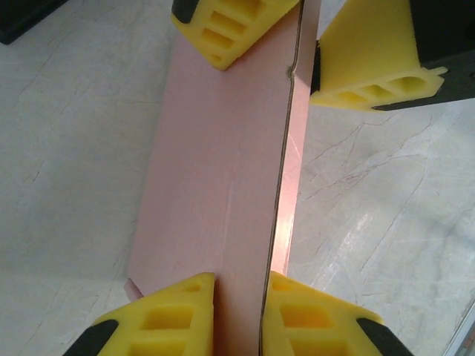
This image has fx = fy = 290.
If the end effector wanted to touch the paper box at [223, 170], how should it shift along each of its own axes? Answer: 0.4 cm left; 3.0 cm up; 2.5 cm forward
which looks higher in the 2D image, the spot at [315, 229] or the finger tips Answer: the spot at [315, 229]
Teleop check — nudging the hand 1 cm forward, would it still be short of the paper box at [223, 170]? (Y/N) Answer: Y
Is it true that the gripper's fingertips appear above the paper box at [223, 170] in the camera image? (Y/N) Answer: N
